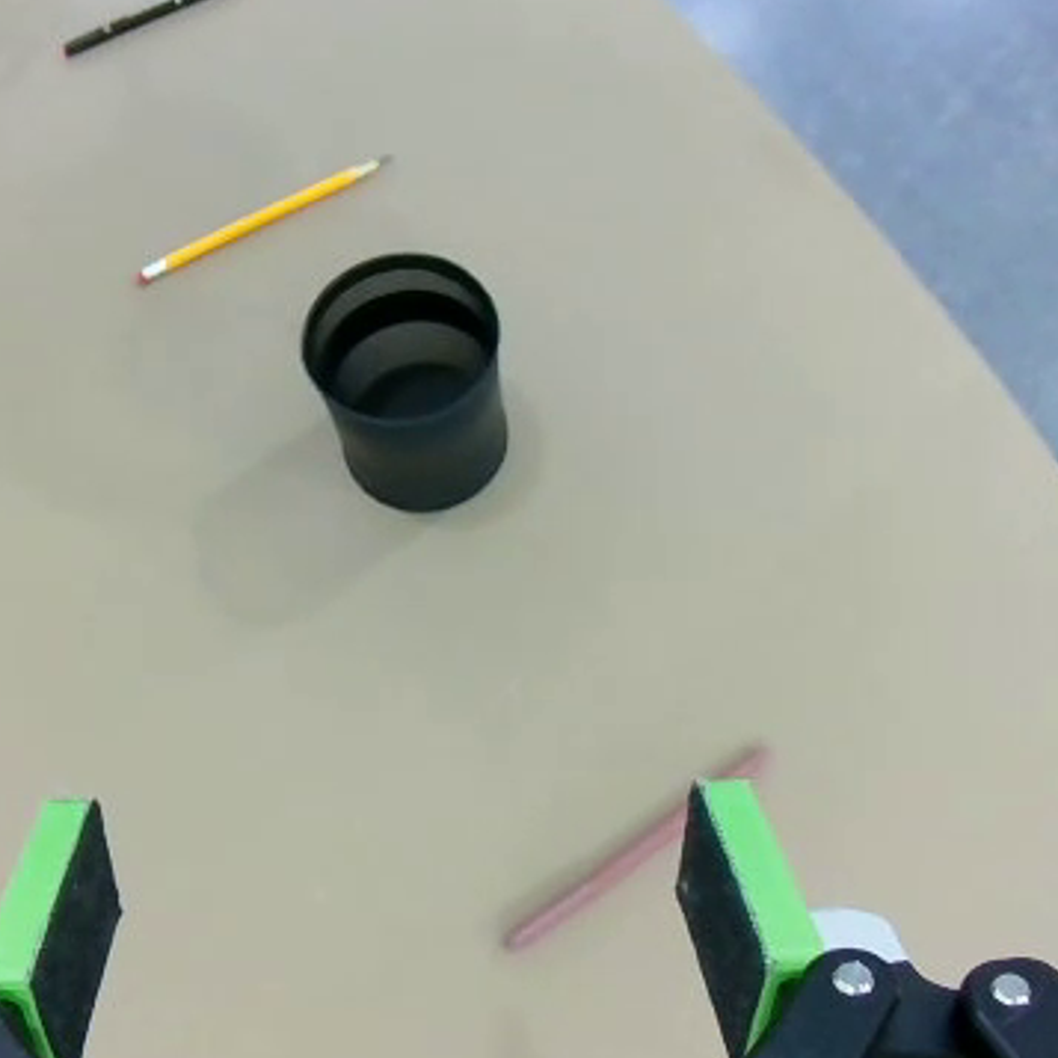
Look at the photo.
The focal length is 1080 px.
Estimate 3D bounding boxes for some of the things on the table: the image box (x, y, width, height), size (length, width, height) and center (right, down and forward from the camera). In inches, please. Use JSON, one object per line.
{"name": "black cup", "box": [302, 255, 205, 258], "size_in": [3.6, 3.2, 3.7], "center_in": [-2.0, -2.4, 19.1]}

